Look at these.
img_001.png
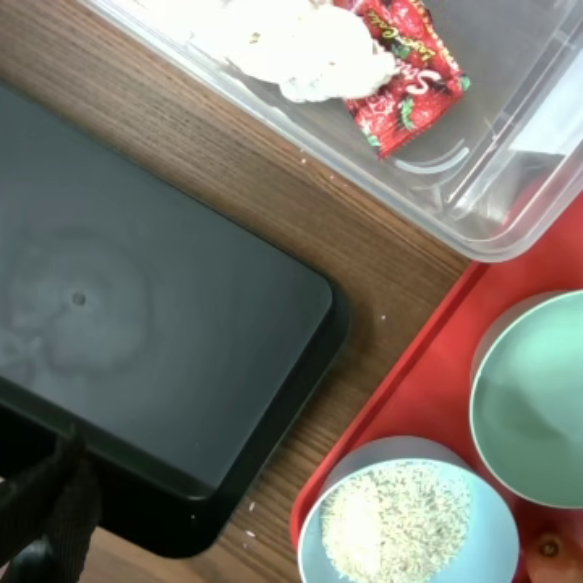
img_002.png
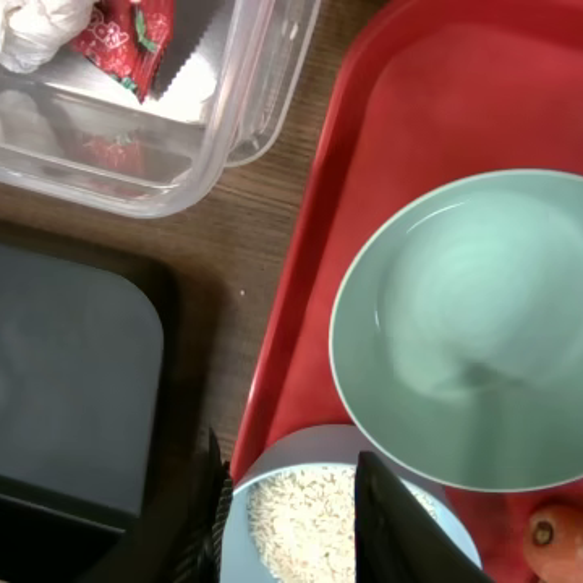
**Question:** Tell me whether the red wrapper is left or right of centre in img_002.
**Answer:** left

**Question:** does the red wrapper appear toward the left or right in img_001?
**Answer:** right

